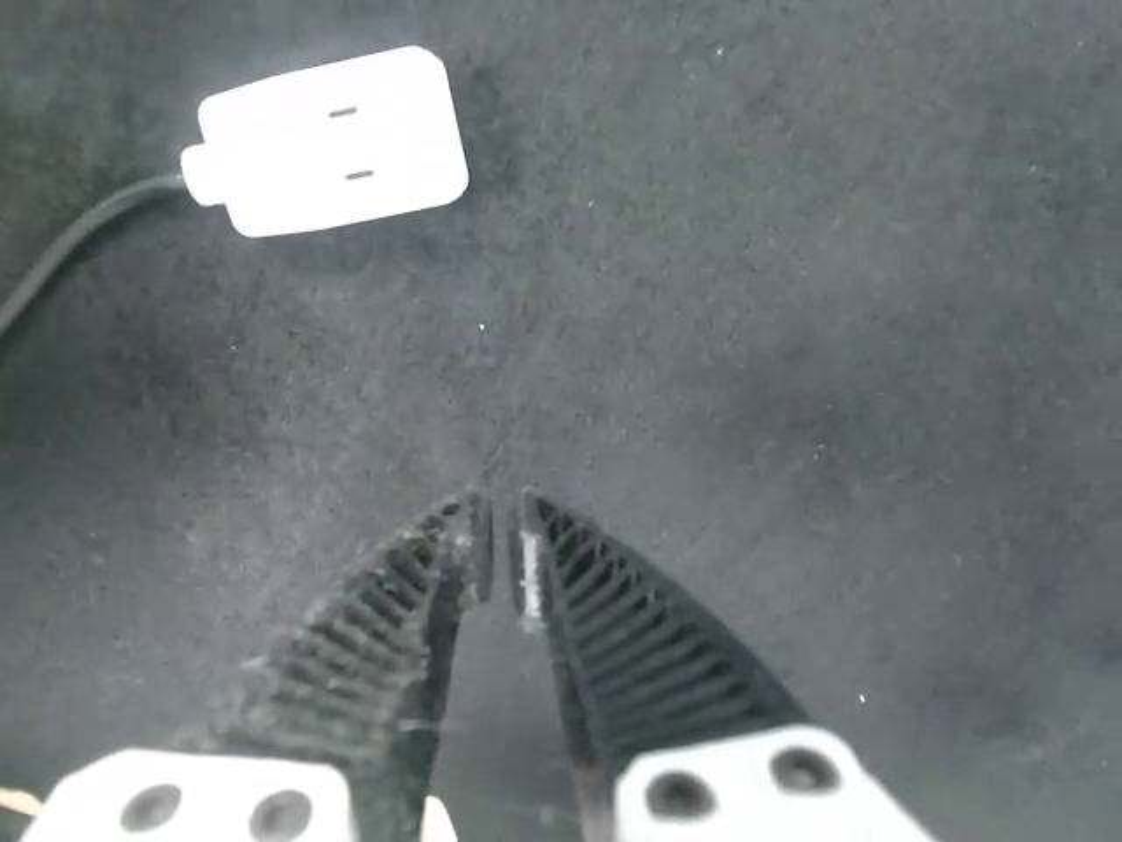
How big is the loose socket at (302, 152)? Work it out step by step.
Real size ≈ 5.6 cm
Edges: (191, 177), (456, 118)
Size in pixels = √((456 - 191)² + (177 - 118)²) = 271 px
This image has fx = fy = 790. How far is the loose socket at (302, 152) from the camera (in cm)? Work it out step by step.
Depth = focal length × real size / size in pixels = 790 × 5.6 / 271 = 16.3 cm
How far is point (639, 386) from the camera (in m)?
0.198
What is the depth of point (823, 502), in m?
0.210
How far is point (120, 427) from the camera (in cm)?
19.1
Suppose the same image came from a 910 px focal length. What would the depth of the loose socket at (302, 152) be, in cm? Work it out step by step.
Depth = focal length × real size / size in pixels = 910 × 5.6 / 271 = 18.8 cm
